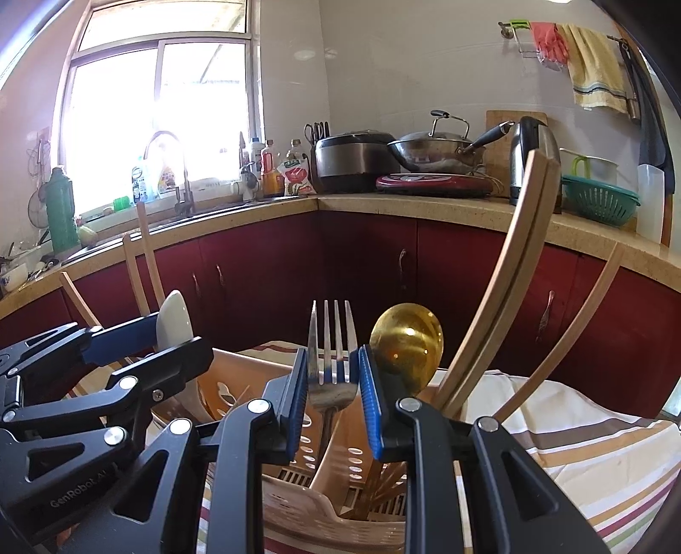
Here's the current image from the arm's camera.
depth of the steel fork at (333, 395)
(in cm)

~11.1 cm

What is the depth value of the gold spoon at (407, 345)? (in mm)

~117 mm

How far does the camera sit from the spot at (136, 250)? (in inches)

~18.8 in

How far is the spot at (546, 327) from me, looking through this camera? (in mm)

~369 mm

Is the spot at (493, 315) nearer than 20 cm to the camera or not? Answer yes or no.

yes

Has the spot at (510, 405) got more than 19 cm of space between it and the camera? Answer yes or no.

no

